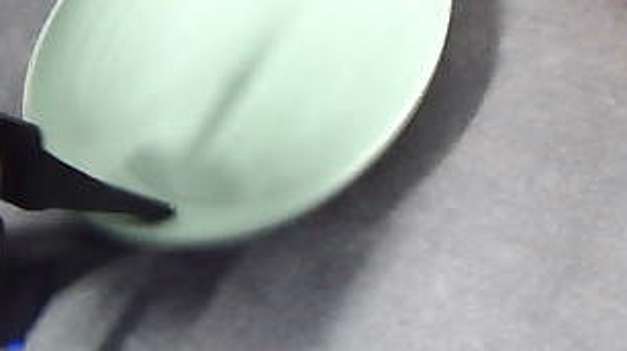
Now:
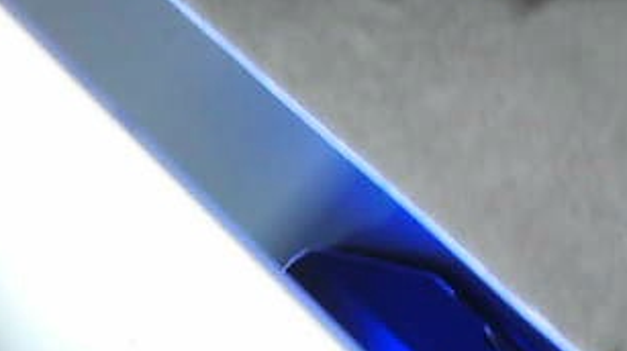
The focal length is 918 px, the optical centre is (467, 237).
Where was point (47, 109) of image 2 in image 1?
out of view
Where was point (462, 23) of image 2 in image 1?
[218, 314]
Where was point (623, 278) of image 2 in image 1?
out of view
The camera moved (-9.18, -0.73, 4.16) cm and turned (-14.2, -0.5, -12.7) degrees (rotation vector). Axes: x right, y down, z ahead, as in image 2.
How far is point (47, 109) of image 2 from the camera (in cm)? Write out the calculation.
Match in image 1: out of view, so can't triangulate
Depth by eye ~ 36.5 cm
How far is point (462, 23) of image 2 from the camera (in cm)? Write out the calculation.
Match in image 1: (218, 314)
Lens distortion: small
With the camera's turn undone = (218, 314) rotated by (14.2, 0.5, 12.7) degrees = (237, 30)
Parallax in x = 237 - 462 = -225 px
Pixels from centre = 237 - 467 = -230 px
Depth = (focal length * move right - pixels from centre * move ahead) / parallax = (918 * (-9.18) - (-230) * 4.16) / (-225) = (-8427.24 - (-956.8)) / (-225) = -7470.44 / (-225) = 33.2 cm
